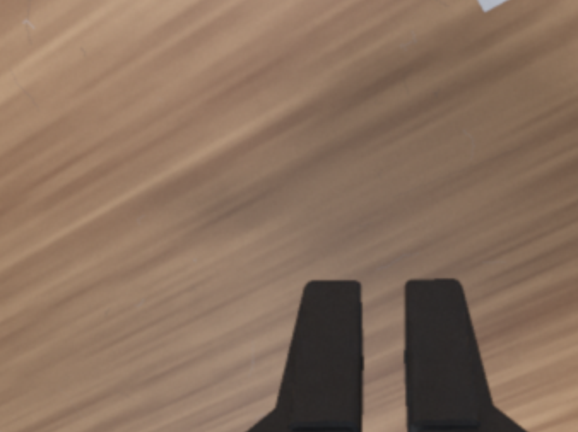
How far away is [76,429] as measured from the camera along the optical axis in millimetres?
242

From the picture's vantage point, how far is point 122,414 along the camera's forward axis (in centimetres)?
23.5

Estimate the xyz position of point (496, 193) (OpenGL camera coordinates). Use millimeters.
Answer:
(50, 5, -170)

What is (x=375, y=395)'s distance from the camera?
0.220 m

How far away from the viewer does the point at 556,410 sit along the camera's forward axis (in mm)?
217

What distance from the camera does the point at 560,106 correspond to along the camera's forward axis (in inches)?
6.07

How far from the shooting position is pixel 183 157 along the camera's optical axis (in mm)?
174

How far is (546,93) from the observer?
0.501 feet

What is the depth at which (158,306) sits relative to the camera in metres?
0.205

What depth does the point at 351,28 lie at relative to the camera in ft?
0.489
